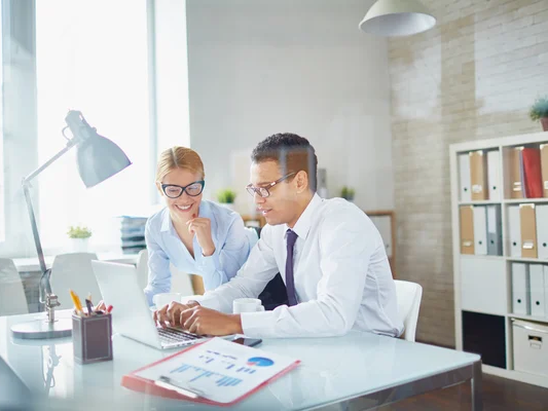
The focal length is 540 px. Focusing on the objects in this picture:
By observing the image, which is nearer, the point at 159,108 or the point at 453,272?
the point at 159,108

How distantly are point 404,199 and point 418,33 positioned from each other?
0.85 metres

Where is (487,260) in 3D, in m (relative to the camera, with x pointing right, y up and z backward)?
(1.05, -0.27, -2.69)

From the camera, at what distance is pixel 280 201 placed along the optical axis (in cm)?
151

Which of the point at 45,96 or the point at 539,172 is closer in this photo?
the point at 45,96

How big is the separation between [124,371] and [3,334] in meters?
0.53

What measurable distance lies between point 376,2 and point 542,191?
1.18 metres

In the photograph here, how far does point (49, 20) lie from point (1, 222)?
30.5 inches

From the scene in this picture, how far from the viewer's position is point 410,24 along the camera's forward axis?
2.75 meters

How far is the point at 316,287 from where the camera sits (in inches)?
58.7

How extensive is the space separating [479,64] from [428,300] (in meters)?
1.21

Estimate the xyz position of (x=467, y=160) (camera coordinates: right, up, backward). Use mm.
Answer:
(981, 227, -2778)

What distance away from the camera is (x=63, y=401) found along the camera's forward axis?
0.86 meters

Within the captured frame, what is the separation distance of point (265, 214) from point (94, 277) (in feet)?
3.31

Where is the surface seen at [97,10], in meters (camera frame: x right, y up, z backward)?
(-0.72, 0.79, -2.19)

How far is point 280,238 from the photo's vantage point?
5.24 ft

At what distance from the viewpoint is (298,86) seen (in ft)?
8.72

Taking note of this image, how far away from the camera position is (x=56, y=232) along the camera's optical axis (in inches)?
81.1

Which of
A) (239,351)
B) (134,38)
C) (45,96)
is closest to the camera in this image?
(239,351)

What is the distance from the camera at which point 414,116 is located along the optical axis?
9.10ft

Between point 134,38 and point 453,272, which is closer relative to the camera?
point 134,38

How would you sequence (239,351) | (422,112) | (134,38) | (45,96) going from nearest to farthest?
1. (239,351)
2. (45,96)
3. (134,38)
4. (422,112)

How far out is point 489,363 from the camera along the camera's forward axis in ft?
8.79
